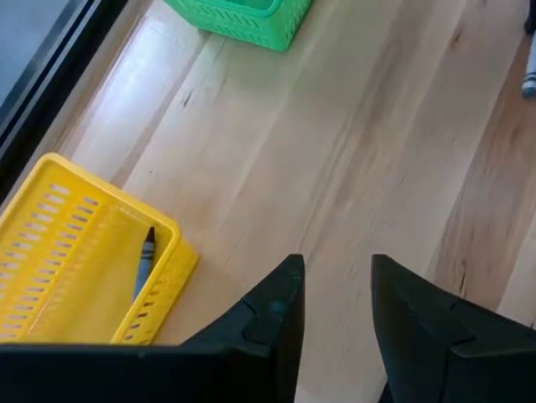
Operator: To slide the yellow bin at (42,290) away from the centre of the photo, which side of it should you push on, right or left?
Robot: right
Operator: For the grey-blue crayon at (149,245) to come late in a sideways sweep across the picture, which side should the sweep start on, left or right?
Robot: right
